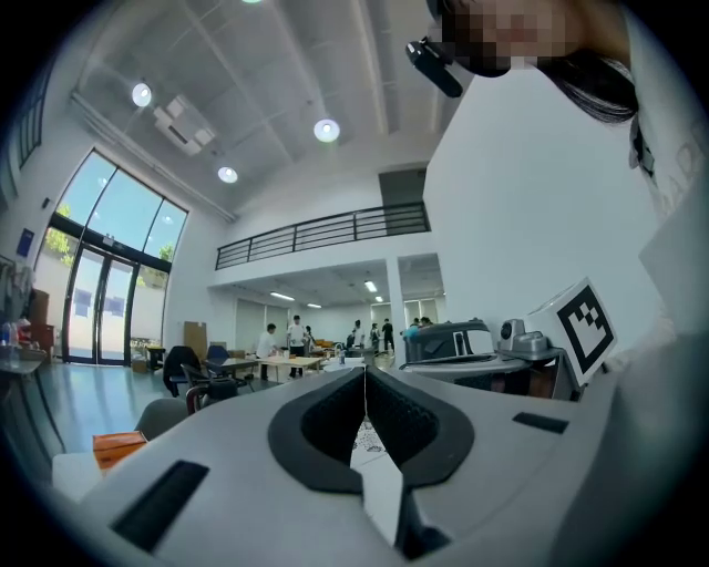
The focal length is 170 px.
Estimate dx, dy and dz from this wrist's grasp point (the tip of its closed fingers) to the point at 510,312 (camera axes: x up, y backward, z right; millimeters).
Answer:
(-191, -997, 1230)

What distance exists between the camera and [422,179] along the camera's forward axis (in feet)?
11.984

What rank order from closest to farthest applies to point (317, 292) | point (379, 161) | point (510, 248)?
point (510, 248)
point (379, 161)
point (317, 292)

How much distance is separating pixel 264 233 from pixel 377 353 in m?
5.045

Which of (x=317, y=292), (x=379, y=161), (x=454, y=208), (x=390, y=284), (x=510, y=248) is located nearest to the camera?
(x=510, y=248)

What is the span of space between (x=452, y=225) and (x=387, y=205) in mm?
1867

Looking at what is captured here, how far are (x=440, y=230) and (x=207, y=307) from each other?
6027mm

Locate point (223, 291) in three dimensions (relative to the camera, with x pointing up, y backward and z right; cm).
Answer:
(-25.7, -432.3, -423.3)

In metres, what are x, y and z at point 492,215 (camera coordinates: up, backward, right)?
(0.619, -1.227, 1.193)

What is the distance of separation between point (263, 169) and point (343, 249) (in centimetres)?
381.1

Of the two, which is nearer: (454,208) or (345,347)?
(454,208)

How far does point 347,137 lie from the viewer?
3.592 m

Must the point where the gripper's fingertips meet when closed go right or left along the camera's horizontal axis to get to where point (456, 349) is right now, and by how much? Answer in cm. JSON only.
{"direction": "right", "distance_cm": 74.4}

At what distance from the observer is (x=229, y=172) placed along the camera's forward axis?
304.1 centimetres

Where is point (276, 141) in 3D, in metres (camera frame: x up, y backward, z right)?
(3.703, -3.298, -2.184)

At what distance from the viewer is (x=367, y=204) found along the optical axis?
369.1cm

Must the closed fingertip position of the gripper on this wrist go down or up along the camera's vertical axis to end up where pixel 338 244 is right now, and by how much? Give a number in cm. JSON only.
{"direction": "up", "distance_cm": 87.1}

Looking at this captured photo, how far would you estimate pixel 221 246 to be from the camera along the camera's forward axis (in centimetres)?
433.0

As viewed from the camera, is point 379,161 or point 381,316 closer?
point 379,161

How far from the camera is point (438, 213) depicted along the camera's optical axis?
2724 millimetres

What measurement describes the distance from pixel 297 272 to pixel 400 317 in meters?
2.346

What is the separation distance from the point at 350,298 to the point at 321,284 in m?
1.415

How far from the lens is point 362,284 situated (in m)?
4.560

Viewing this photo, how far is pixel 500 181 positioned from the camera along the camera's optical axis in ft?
3.301

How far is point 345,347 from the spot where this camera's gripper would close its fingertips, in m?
5.707

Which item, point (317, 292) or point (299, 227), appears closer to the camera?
point (299, 227)

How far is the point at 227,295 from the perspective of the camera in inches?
176.20
